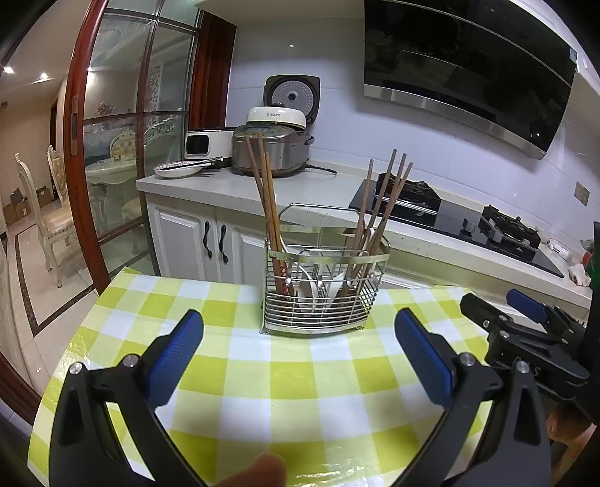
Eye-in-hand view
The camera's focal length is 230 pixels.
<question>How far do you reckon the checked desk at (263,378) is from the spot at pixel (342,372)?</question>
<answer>Approx. 10.4cm.</answer>
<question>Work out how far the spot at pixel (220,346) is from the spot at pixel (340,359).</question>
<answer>Approx. 16.7cm.</answer>
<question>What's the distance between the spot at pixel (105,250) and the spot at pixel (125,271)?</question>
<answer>Approx. 59.1cm.</answer>
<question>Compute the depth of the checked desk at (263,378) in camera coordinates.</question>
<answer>Approx. 25.3cm.</answer>
